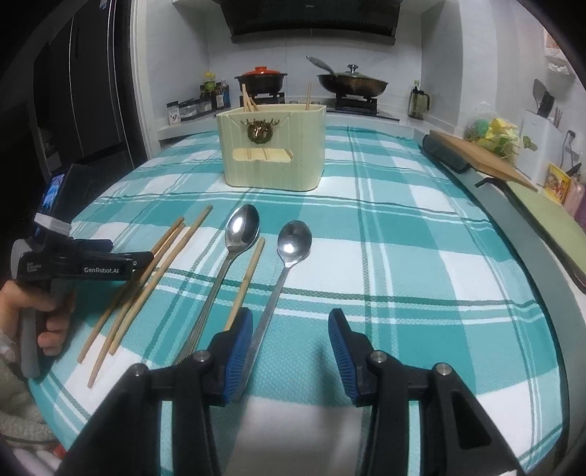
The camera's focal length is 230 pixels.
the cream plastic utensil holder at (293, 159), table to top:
4.7 inches.
